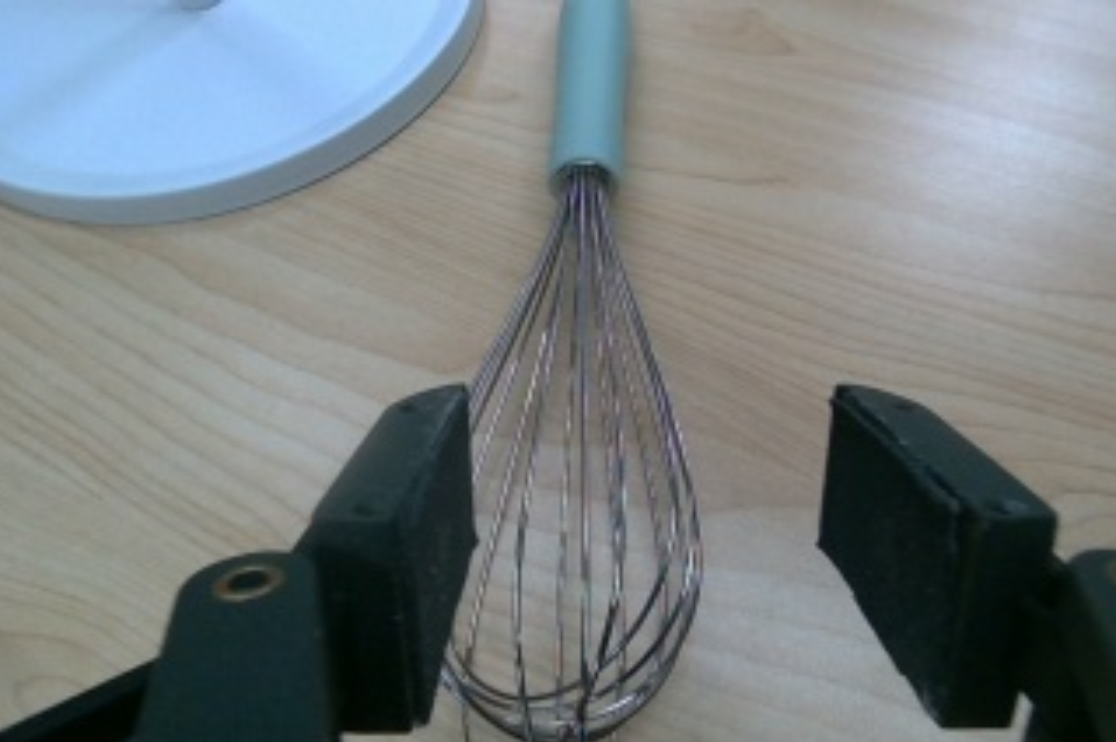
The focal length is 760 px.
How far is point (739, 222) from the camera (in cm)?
23.6
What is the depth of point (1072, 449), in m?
0.196
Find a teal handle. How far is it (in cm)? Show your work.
Location: (585, 103)
Edges: (558, 90), (625, 94)
Size in the image = √((625 - 558)² + (94 - 90)²) = 67 px
True size ≈ 2.1 cm
Distance from the camera = focal length × true size / size in the image = 760 × 2.1 / 67 = 23.8 cm
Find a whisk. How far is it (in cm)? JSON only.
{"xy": [585, 568], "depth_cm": 18.6}
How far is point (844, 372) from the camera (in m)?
0.210
